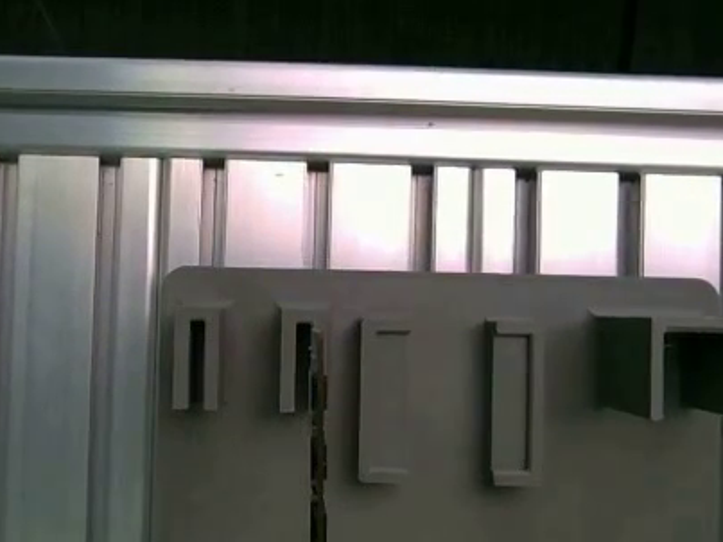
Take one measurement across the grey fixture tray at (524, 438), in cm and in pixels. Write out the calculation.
True size: about 20.9 cm
Opposite edges: (155, 484), (718, 498)
Size in pixels = sqrt((718 - 155)^2 + (498 - 484)^2) = 563 px
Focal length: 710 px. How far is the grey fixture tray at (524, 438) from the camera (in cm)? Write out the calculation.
Distance = focal length * true size / size in pixels = 710 * 20.9 / 563 = 26.4 cm
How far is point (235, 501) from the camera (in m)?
0.262
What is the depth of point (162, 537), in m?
0.262
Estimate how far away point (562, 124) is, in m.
0.270
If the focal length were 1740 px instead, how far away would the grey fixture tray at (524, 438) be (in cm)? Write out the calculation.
Distance = focal length * true size / size in pixels = 1740 * 20.9 / 563 = 64.6 cm
